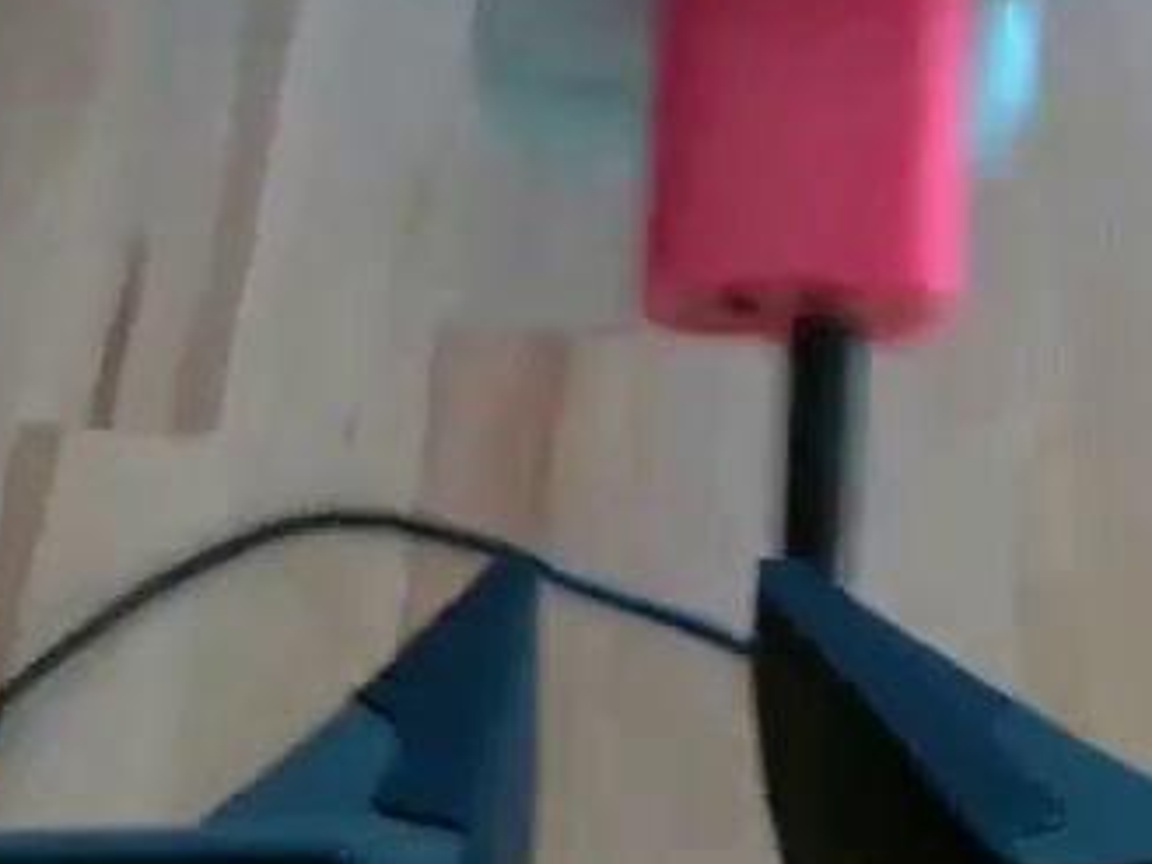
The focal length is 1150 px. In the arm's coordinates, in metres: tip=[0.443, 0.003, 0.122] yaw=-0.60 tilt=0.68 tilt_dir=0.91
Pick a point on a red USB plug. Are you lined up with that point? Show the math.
Red USB plug: pixel (810, 120)
Where the gripper would land if lowered vertically: (588, 708)
Gap right in the image ≈ 0.014 m
Gap up in the image ≈ 0.047 m
Image right, in the arm's axes = (cos(yaw), sin(yaw)) = (cos(-0.60), sin(-0.60)) = (0.825, -0.565)
Image up, in the arm's axes = (-sin(yaw), cos(yaw)) = (0.565, 0.825)
Move = gap right × image right + gap up × image up = 0.014 × (0.825, -0.565) + 0.047 × (0.565, 0.825) = (0.038, 0.031) m
Target = tip + move = (0.443, 0.003) + (0.038, 0.031) = (0.481, 0.034) m
Distance to move = √(0.038² + 0.031²) = 0.049 m
Lined up (within 0.02 m)? 0.049 ≥ 0.02, so no
